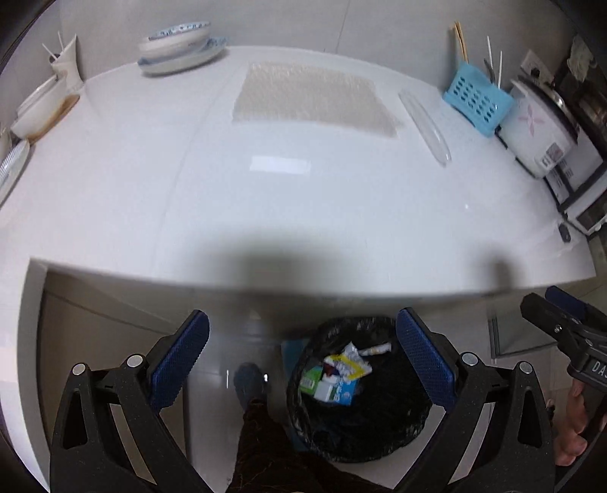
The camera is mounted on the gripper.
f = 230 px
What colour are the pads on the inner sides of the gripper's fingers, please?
Dark blue

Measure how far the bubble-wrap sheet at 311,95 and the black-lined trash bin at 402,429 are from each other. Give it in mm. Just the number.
586

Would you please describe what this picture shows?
A gripper is held in front of a glossy white counter with dishes, a textured mat, a basket of utensils and a kitchen appliance on it, while a lined bin holding some litter sits on the floor below beside a person's foot.

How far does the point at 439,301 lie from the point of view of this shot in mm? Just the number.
203

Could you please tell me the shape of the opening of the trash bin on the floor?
Roughly round

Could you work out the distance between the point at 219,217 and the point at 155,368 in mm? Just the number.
141

